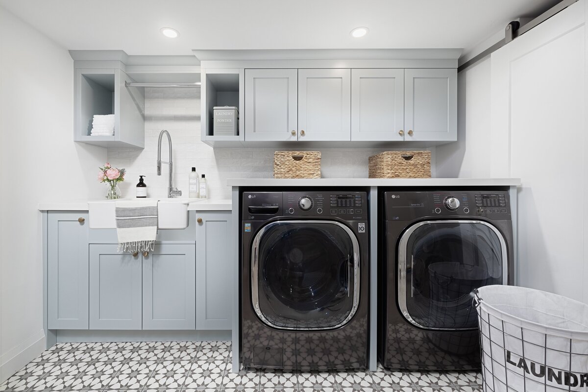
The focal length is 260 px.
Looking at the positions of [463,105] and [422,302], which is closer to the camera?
[422,302]

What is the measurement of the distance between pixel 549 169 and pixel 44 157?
307 cm

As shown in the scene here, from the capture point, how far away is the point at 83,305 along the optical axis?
5.70 ft

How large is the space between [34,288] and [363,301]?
205cm

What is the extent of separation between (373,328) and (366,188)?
793 millimetres

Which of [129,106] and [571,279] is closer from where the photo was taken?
[571,279]

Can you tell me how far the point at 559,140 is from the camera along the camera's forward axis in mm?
1384

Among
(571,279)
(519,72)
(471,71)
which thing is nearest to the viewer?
(571,279)

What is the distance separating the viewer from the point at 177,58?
6.83 feet

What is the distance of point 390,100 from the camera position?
203cm

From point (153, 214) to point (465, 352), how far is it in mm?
2037

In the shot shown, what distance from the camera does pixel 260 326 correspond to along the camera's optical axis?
146cm

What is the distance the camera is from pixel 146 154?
241cm

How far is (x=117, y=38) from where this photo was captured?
1.83 meters

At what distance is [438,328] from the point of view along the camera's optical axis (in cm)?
146

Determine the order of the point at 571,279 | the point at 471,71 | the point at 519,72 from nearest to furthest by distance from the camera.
the point at 571,279, the point at 519,72, the point at 471,71

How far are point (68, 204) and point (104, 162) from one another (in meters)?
0.76

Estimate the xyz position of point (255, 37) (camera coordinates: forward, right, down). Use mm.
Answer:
(1815, -265, -1088)

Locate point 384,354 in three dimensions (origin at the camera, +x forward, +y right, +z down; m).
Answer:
(1.50, 0.52, 0.90)

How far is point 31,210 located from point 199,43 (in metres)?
1.55

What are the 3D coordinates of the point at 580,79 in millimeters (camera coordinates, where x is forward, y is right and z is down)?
(1286, 1399, -568)

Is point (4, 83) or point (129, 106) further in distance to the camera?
point (129, 106)

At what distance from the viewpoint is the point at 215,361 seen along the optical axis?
162cm
